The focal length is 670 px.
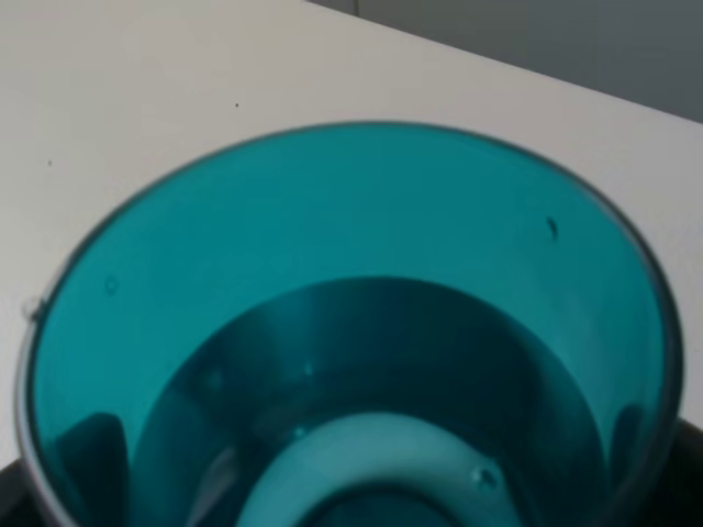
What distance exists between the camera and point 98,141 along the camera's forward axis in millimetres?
283

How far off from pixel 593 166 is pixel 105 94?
0.21m

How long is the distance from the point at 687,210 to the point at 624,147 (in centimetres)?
3.7

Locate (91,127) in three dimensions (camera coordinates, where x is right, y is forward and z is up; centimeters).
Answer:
(-11.3, 29.1, 5.9)

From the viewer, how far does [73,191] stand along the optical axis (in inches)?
10.32

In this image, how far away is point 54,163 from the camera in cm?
27.6

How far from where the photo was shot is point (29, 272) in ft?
0.77

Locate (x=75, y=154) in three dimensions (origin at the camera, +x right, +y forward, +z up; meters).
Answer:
(-0.115, 0.279, 0.046)

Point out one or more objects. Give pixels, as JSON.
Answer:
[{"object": "tumbler", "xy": [352, 276]}]

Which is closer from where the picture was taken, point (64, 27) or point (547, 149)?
point (547, 149)

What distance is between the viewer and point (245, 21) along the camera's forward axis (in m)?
0.34

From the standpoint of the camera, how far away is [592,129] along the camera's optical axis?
10.33 inches

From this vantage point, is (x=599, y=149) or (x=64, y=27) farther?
(x=64, y=27)

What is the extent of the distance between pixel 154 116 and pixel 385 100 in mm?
100

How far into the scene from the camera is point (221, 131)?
0.924ft

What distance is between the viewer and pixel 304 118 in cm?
28.3
